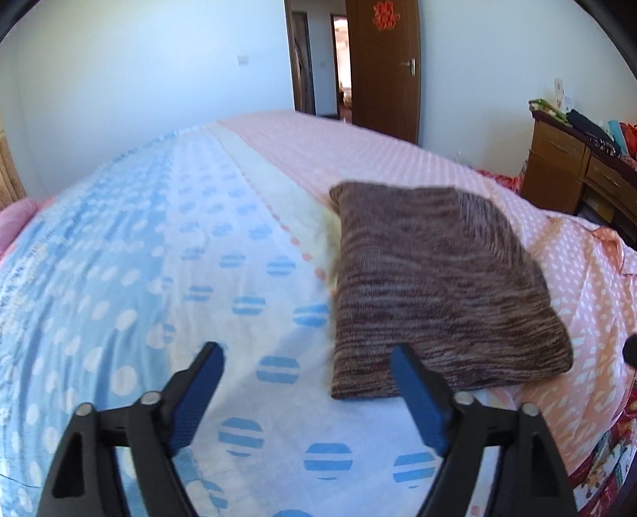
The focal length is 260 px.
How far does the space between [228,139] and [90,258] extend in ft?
1.997

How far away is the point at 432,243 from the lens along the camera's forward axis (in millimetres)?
229

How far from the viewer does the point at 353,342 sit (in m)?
0.170

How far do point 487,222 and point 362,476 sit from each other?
283 mm

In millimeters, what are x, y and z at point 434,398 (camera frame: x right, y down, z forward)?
(39, 45, 69)

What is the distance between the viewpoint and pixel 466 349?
0.513 ft

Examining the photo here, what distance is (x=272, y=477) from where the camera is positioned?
11.6cm

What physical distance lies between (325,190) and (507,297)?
0.974 ft

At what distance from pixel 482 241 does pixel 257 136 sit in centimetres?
72.4

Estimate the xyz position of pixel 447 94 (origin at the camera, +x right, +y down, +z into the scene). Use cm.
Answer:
(107.3, -137.7, 162.1)

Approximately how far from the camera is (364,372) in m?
0.157

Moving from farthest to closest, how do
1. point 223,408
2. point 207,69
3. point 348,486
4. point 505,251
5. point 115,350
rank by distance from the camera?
point 207,69 → point 505,251 → point 115,350 → point 223,408 → point 348,486

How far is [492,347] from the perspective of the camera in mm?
153

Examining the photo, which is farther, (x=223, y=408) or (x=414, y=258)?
(x=414, y=258)

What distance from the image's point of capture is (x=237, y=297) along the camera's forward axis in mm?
230

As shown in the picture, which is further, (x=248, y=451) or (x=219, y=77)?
(x=219, y=77)

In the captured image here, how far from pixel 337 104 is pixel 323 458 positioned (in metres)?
4.587

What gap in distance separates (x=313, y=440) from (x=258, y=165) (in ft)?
1.671

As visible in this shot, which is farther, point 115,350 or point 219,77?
point 219,77

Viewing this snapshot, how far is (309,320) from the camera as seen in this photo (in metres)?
0.207

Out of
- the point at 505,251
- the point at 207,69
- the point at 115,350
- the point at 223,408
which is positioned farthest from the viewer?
the point at 207,69

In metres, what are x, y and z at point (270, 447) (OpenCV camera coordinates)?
(-0.030, 0.122, 0.131)

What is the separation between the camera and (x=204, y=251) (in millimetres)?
288
